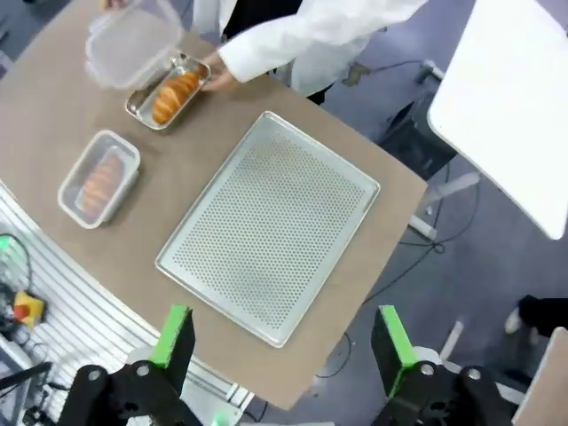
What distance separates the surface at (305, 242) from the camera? 0.656 meters
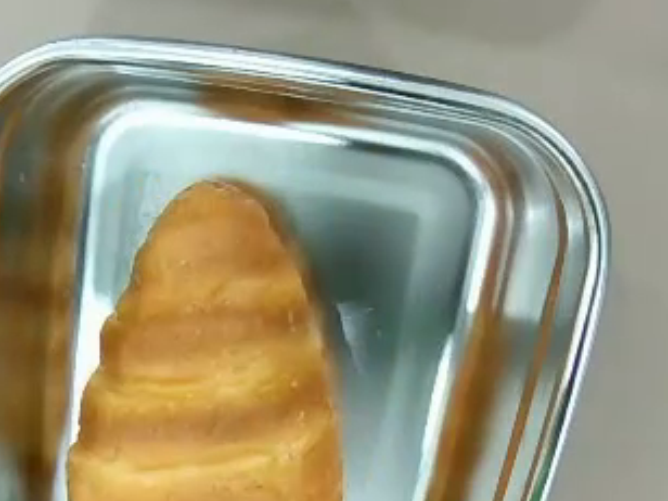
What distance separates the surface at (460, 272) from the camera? 0.193 meters
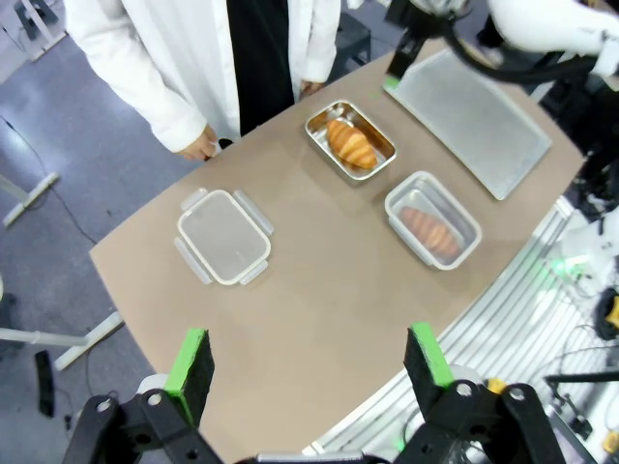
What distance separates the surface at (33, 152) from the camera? 1.765 meters
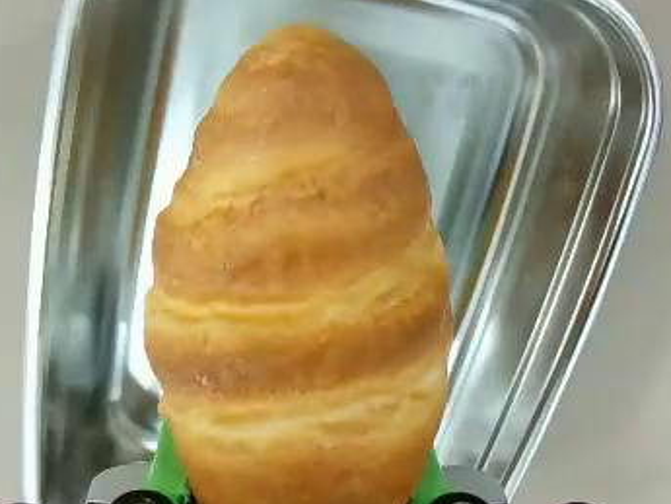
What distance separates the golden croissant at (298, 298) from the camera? 0.102 meters
